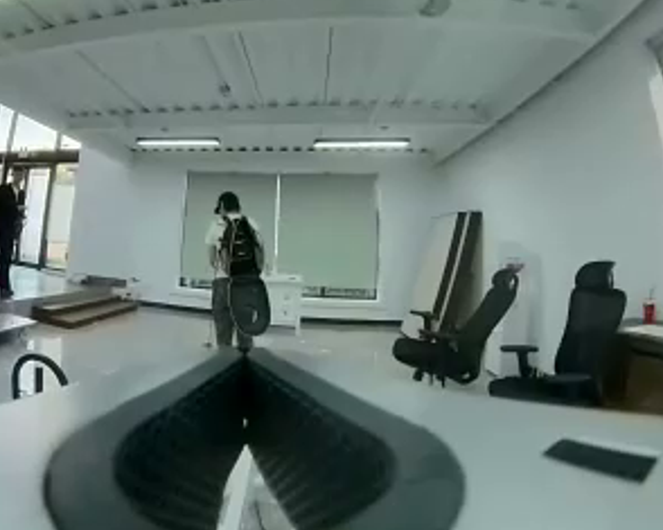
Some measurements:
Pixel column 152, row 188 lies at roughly 5.24 m from the camera.
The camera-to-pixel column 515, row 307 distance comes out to 3.49 m.
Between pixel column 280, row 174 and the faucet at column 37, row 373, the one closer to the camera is the faucet at column 37, row 373.
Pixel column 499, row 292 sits 2.51 m from the camera.
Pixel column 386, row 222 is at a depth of 5.95 m.
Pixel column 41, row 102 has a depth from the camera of 2.96 m.
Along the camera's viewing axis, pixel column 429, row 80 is 3.21 m out.
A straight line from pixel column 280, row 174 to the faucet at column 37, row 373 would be 5.27 m long.
